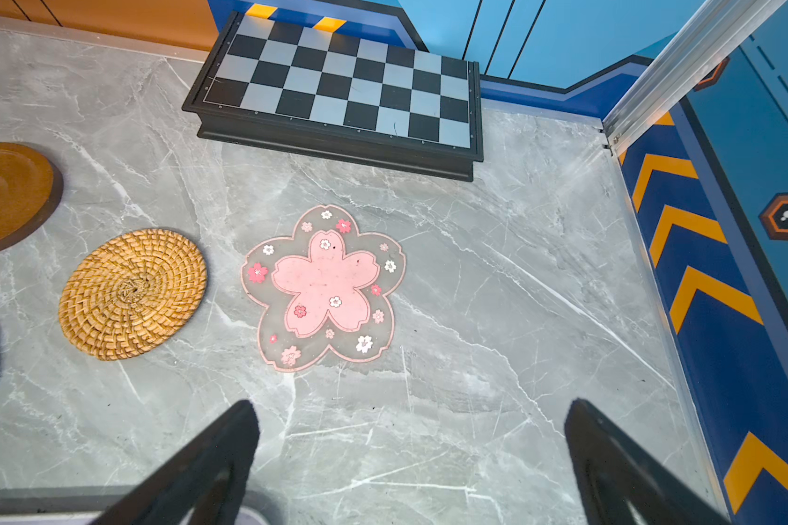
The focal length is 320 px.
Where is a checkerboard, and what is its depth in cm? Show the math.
Location: (291, 71)
Endpoints: (215, 57), (474, 107)
Apparent size = sqrt((474 - 215)**2 + (107 - 57)**2) = 264 px
Actual size ~ 29.9 cm
Distance from the camera = focal length * actual size / apparent size = 320 * 29.9 / 264 = 36.2 cm
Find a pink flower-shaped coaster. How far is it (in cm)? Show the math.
Location: (323, 276)
Endpoints: (249, 296), (403, 275)
Apparent size = sqrt((403 - 249)**2 + (296 - 275)**2) = 155 px
Actual size ~ 14.3 cm
Distance from the camera = focal length * actual size / apparent size = 320 * 14.3 / 155 = 29.5 cm
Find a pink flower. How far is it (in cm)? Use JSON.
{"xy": [257, 272], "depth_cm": 29.6}
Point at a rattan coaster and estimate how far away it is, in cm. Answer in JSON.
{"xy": [132, 294], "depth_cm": 26.8}
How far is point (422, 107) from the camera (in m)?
0.370
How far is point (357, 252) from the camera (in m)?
0.319
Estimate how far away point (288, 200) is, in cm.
33.4
